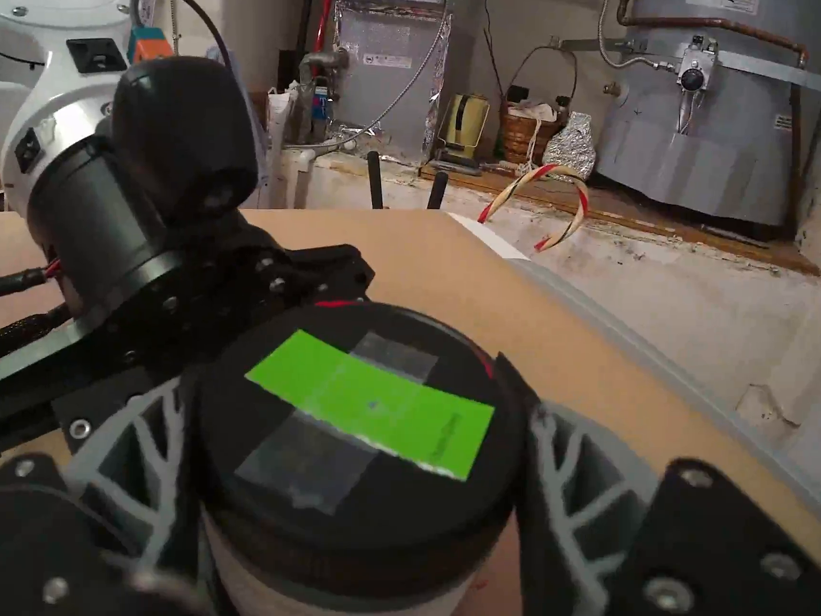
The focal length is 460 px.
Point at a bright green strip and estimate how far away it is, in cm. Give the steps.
Pixel: (370, 412)
Edges: (263, 360), (480, 447)
Size in the image = sqrt((480 - 263)**2 + (447 - 360)**2) = 234 px
True size ~ 5.0 cm
Distance = focal length * true size / size in the image = 460 * 5.0 / 234 = 9.8 cm
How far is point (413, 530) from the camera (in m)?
0.073
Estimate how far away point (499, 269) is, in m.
0.355
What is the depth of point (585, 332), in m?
0.285
